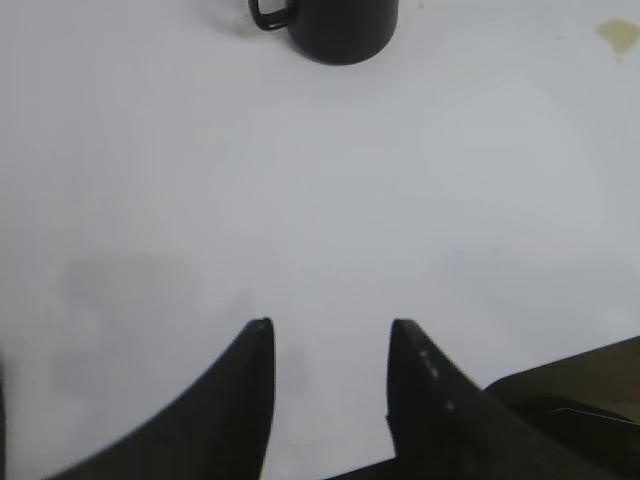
What's the z-distance of the spot at pixel (442, 389) from the camera? No need to be exact. Don't use digits.
Answer: Three inches
Between the spot at pixel (56, 73) and the spot at pixel (632, 356), what's the distance? No need to be exact. Don't use digits.
Answer: Eighteen inches
Am I right that the spot at pixel (632, 356) is closer to the camera than the spot at pixel (56, 73), or not?
Answer: Yes
